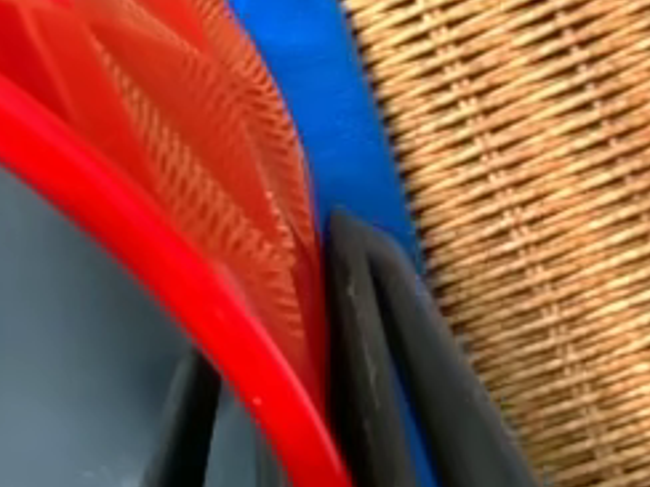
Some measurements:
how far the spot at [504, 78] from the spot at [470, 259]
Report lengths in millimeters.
49 mm
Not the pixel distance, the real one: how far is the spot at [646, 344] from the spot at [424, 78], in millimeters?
87 mm
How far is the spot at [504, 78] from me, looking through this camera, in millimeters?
233 mm
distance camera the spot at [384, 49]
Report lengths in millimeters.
236 mm
